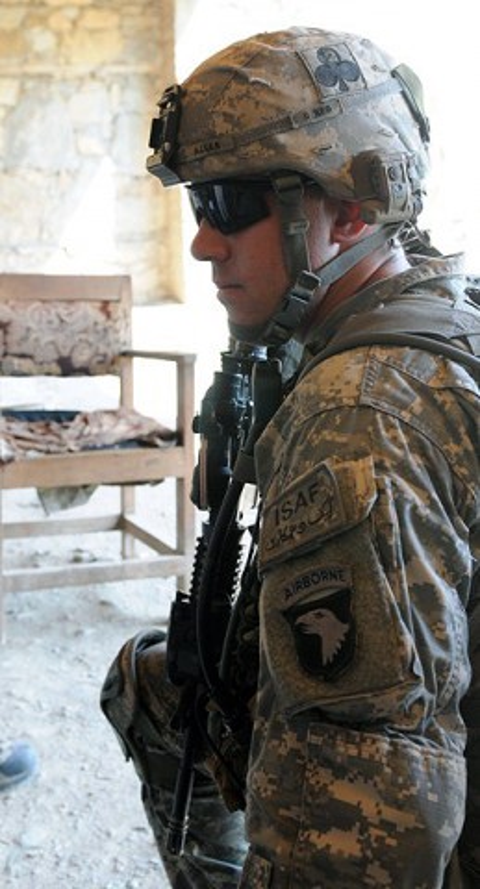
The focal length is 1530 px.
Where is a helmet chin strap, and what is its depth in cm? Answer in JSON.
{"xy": [303, 267], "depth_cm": 147.8}
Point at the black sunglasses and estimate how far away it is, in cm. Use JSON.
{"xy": [230, 202], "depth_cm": 150.5}
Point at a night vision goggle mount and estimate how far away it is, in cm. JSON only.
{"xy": [165, 136], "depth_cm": 156.4}
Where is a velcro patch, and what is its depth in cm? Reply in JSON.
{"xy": [334, 69], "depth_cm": 150.1}
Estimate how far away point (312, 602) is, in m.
1.29
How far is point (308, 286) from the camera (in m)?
1.48
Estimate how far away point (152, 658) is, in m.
1.85
